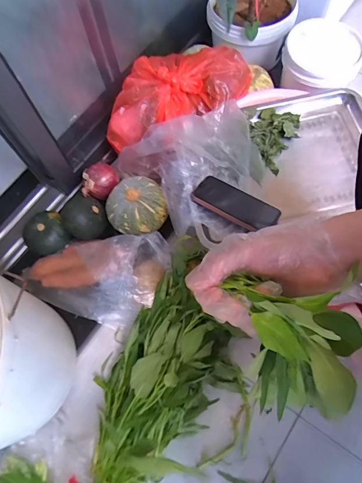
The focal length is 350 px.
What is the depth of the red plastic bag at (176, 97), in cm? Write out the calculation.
Opposite edges: (106, 132), (249, 67)
Physical span ~ 33.3 cm
Span in pixels = sqrt((249 - 106)**2 + (132 - 67)**2) = 157 px
Depth = focal length * physical span / span in pixels = 350 * 33.3 / 157 = 74.2 cm
